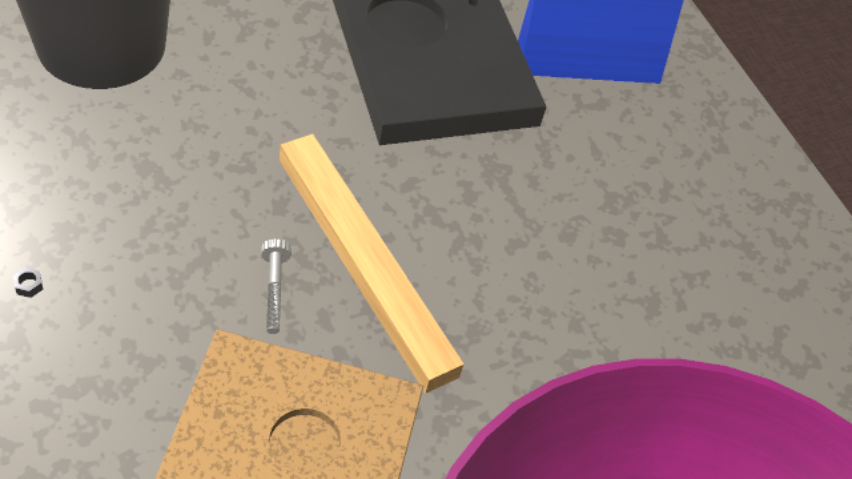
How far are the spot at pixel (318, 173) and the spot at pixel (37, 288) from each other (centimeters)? 11.9
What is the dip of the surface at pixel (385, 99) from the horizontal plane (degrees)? 0
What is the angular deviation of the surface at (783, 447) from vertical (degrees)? 34
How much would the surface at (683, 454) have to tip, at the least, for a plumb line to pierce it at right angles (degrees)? 46
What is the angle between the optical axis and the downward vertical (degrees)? 37
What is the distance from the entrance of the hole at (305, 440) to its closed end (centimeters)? 0.5
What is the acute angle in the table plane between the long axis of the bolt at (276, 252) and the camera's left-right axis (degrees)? 87
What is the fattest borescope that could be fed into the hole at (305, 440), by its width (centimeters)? 2.5
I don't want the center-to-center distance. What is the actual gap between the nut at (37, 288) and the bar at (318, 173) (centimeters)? 10.9
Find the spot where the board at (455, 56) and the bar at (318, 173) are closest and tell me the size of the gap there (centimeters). 2.8
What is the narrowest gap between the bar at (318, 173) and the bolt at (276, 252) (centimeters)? 1.8
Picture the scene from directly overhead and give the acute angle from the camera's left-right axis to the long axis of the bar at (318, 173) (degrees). 60
